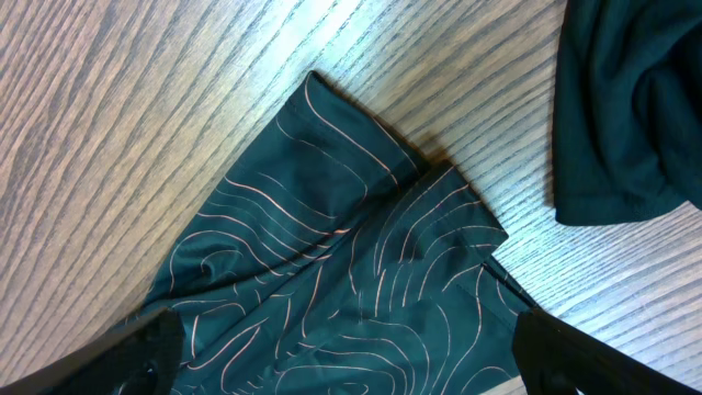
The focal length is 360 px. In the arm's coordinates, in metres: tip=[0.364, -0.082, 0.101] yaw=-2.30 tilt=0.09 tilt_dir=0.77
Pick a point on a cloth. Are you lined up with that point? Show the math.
Cloth: pixel (627, 116)
Spot straight below the gripper: (365, 185)
Error right in the picture: about 0.111 m
Error up in the picture: about 0.041 m
Picture right, in the arm's axes = (cos(yaw), sin(yaw)) = (cos(-2.30), sin(-2.30)) = (-0.666, -0.746)
Picture up, in the arm's axes = (-sin(yaw), cos(yaw)) = (0.746, -0.666)
Move = error right * picture right + error up * picture up = 0.111 * (-0.666, -0.746) + 0.041 * (0.746, -0.666) = (-0.043, -0.110) m
New position = tip + move = (0.364, -0.082) + (-0.043, -0.110) = (0.321, -0.192) m
Distance to move = sqrt((-0.043)^2 + (-0.110)^2) = 0.118 m
Lined up (within 0.02 m)? 0.118 >= 0.02, so no
